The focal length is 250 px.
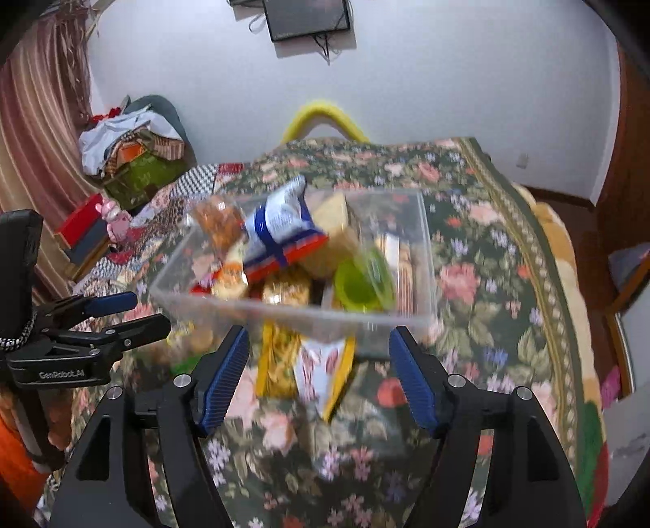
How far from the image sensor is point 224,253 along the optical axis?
0.823 feet

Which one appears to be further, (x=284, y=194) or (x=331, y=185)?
(x=331, y=185)

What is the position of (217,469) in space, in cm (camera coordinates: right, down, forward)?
(-8.3, 16.5, 14.6)

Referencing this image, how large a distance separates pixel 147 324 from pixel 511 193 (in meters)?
0.495

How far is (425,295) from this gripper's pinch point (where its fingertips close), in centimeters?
8.1

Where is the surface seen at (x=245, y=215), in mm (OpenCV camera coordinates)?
(-95, -72, 317)

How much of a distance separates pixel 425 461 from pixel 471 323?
0.426 ft

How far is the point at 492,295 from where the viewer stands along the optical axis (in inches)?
8.25

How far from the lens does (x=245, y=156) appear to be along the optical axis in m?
1.444

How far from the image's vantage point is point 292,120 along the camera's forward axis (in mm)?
1231

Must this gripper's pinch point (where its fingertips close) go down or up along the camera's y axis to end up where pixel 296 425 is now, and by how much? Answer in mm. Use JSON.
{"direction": "down", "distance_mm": 85}

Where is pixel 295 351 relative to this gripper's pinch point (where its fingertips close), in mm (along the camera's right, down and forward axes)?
(-18, 26, 57)

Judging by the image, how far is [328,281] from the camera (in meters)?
0.233

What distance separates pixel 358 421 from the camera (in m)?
0.164

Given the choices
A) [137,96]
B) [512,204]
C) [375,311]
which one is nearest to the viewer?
[375,311]

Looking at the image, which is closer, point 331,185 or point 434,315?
point 434,315

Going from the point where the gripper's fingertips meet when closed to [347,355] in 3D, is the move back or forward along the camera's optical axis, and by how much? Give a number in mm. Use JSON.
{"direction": "forward", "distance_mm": 47}

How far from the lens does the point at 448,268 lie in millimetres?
252

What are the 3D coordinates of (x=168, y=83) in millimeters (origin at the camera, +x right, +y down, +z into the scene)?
(-948, -1182, 1055)

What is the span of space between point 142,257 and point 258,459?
2.497 feet

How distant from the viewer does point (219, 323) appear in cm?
22.0

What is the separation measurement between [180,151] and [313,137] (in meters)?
0.827

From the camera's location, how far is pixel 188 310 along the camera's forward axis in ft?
0.715

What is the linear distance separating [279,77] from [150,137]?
81.6 cm

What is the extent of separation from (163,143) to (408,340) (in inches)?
64.35

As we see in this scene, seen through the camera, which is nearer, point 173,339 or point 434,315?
point 434,315

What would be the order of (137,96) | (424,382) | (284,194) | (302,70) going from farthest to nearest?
(137,96)
(302,70)
(284,194)
(424,382)
